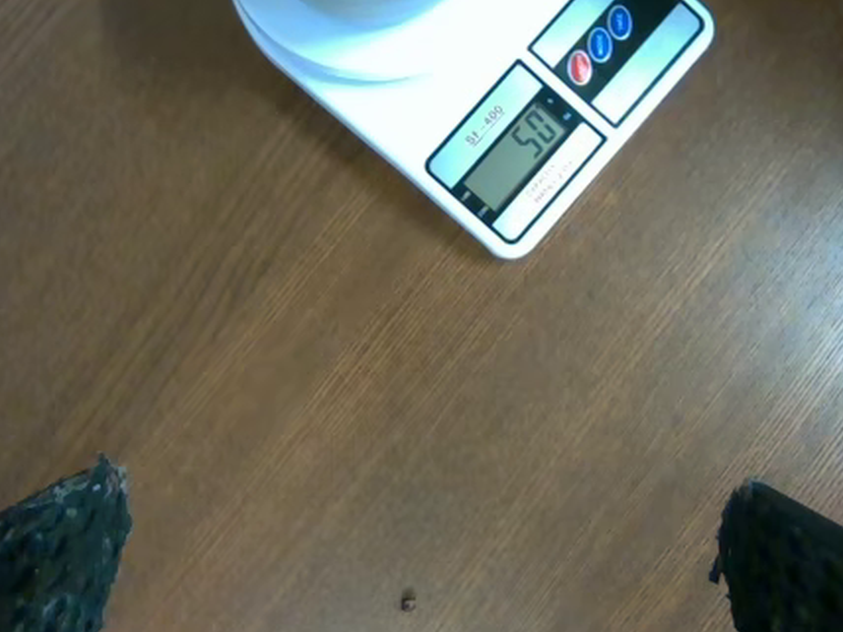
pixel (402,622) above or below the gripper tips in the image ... Below
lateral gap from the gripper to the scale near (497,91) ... Right by 0.029 m
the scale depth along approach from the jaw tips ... 0.231 m
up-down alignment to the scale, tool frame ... Up by 0.024 m
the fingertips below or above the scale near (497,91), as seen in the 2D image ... Below
